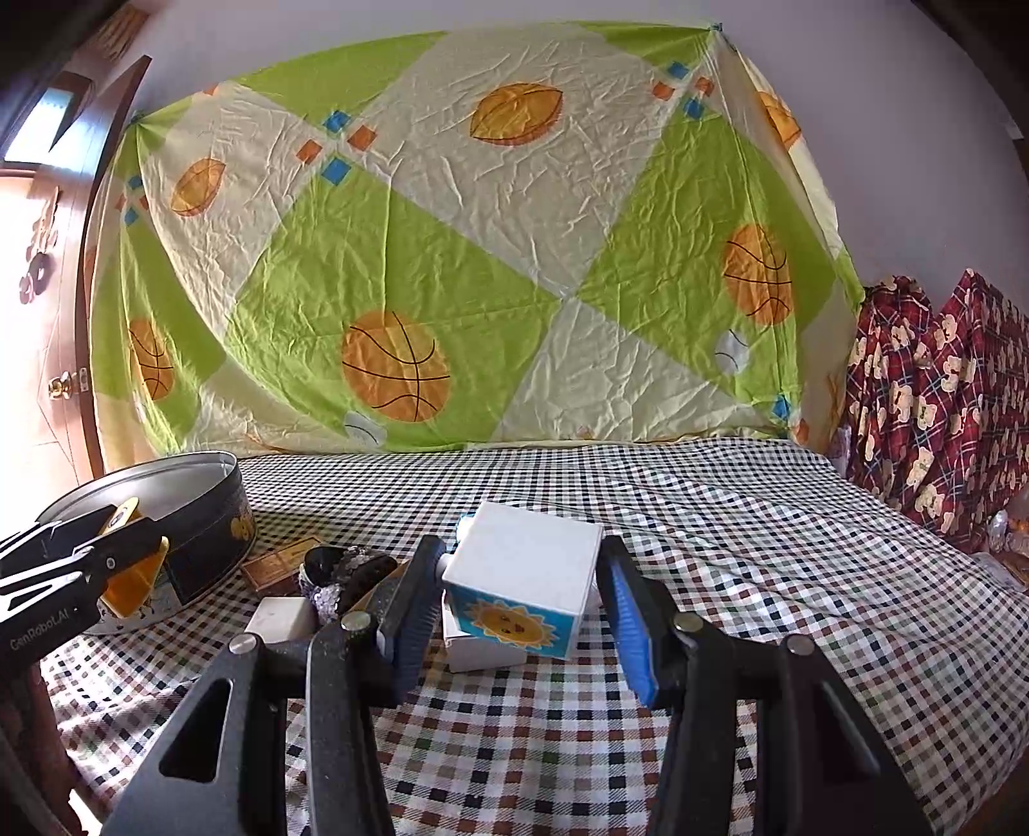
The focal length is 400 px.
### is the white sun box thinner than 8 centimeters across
yes

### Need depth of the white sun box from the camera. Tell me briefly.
Around 9.7 centimeters.

